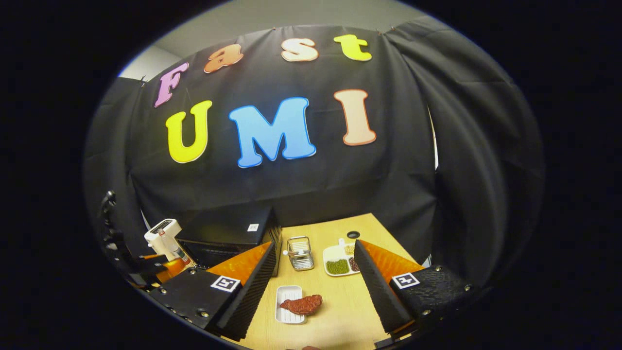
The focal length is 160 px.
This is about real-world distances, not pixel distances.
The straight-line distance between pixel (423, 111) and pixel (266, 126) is 775 mm.
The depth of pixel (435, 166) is 616 mm.
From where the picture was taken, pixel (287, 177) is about 675 mm away.
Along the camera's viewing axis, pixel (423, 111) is 567 mm out.
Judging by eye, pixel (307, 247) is 511 mm from the camera.
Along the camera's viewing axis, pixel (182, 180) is 587 mm out.
